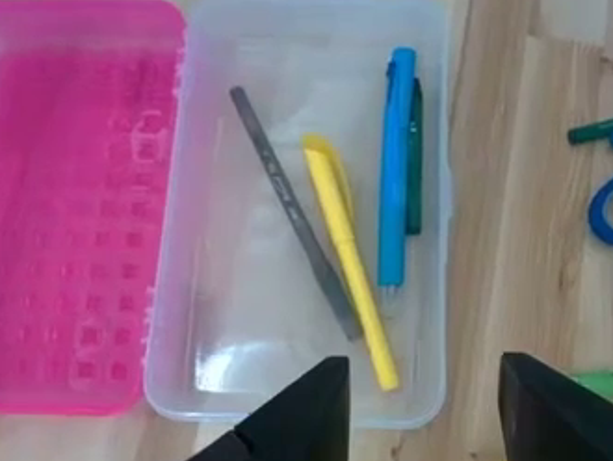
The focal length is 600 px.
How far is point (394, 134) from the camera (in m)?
0.31
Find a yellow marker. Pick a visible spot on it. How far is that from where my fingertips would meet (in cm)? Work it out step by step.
Where the fingertips would meet: pixel (429, 384), depth ≈ 11.0 cm
Yellow marker: pixel (329, 181), depth ≈ 30.8 cm
Forward = object depth - fingertip depth = 30.8 - 11.0 = 19.8 cm
Right of the fingertips ≈ -3.3 cm
Down from the fingertips ≈ -6.9 cm
Total distance = sqrt(forward^2 + right^2 + down^2) = sqrt(19.8^2 + (-3.3)^2 + (-6.9)^2) = 21.2 cm
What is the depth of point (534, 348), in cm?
29.8
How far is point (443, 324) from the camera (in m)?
0.27
